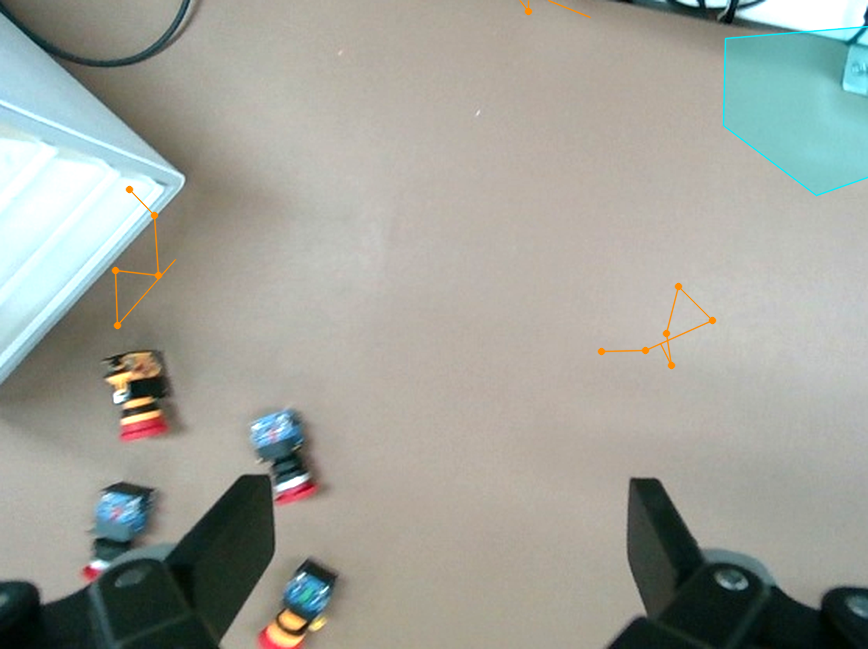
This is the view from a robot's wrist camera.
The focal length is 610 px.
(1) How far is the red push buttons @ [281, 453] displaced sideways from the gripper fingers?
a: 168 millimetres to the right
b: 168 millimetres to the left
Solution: b
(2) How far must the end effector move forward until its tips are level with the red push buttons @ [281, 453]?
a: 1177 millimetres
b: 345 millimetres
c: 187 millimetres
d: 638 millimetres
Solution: b
